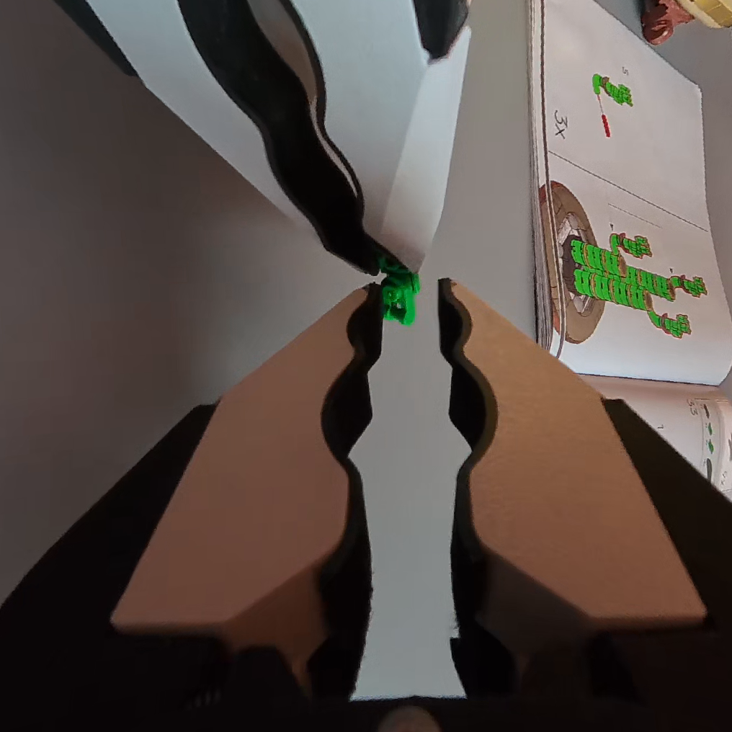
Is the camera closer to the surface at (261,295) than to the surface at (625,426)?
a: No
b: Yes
a

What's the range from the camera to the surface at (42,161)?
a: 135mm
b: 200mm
a

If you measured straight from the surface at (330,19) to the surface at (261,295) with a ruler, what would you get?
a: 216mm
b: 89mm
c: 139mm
b

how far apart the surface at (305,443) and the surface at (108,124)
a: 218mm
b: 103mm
b

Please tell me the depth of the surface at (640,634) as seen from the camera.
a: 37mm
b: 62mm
b

